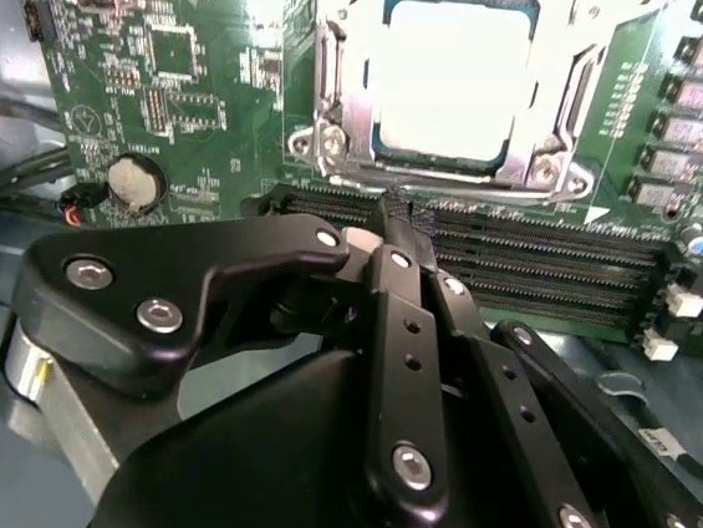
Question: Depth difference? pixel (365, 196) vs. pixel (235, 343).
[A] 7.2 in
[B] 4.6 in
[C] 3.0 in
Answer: [C] 3.0 in

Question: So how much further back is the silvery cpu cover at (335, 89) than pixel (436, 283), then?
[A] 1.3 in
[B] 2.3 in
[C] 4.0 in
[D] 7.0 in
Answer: [A] 1.3 in

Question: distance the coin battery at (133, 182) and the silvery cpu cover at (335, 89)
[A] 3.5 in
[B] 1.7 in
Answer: [A] 3.5 in

